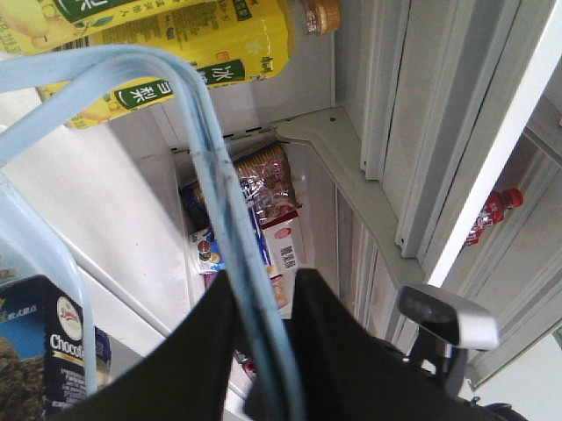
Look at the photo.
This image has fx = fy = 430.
### Looking from the camera, how much further away is the surface at x=133, y=339 than the surface at x=88, y=179 in centimetres?
7.1

### Looking from the camera, how much further away is the surface at x=345, y=227 than the surface at x=177, y=179 in centimetres?
26.0

### Looking from the camera, how much further away is the surface at x=523, y=330 than the surface at x=471, y=218 in centimetres?
49.9

### How far off is the surface at x=123, y=267 from whoever took this picture in centimetres?
36.5

### In the actual world, the surface at x=345, y=227 is how far from the surface at x=177, y=179 in centimetres?
42.4

